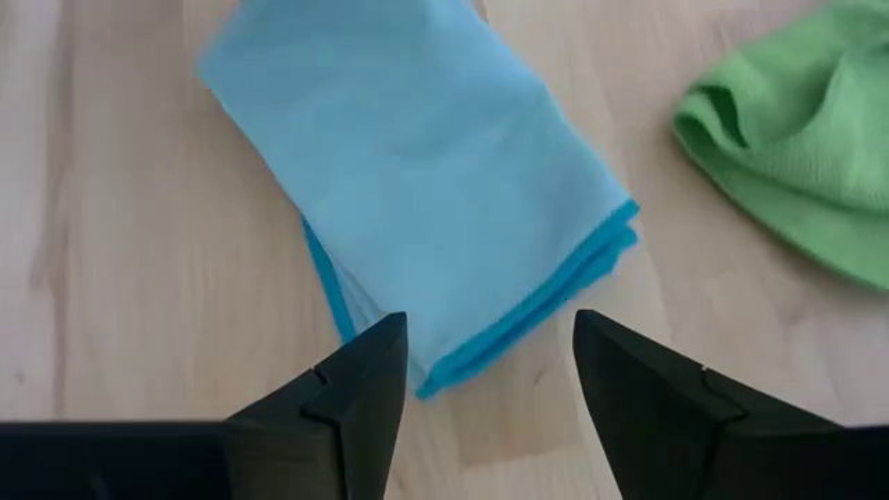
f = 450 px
Relative to where the hand is now, is the cloth located at (782, 120) left or right?
Right, judging by the image.
Which direction and how far sideways to align the fingertips with the light blue towel located at (467, 209), in cm?
0.2 cm left, roughly.
How far off is the cloth located at (782, 120) from whoever took this picture, in cm?
The cloth located at (782, 120) sits about 18.6 cm away.
